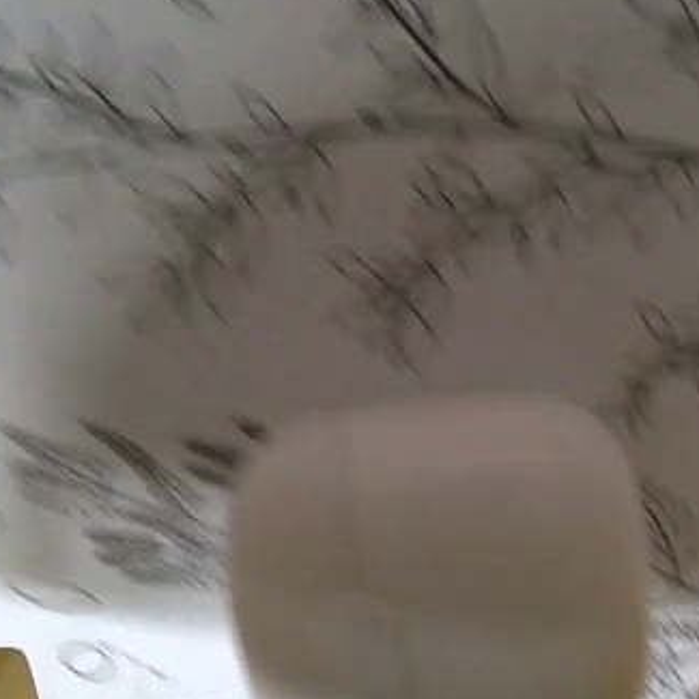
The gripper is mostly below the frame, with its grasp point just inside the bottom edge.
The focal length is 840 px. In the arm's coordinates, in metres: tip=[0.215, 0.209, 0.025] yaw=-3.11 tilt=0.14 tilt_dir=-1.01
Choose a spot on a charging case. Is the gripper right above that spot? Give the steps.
Charging case: at (437, 566)
Spot straight below the gripper: (369, 682)
Gap right in the image: about 0.007 m
Gap up in the image: about 0.018 m
Image right, in the arm's axes = (cos(yaw), sin(yaw)) = (cos(-3.11), sin(-3.11)) = (-1.000, -0.032)
Image up, in the arm's axes = (-sin(yaw), cos(yaw)) = (0.032, -1.000)
Move = gap right * image right + gap up * image up = 0.007 * (-1.000, -0.032) + 0.018 * (0.032, -1.000) = (-0.006, -0.018) m
Goal = tip + move = (0.215, 0.209) + (-0.006, -0.018) = (0.209, 0.191) m
Distance to move = sqrt((-0.006)^2 + (-0.018)^2) = 0.019 m
Lined up (within 0.02 m)? 0.019 < 0.02, so yes
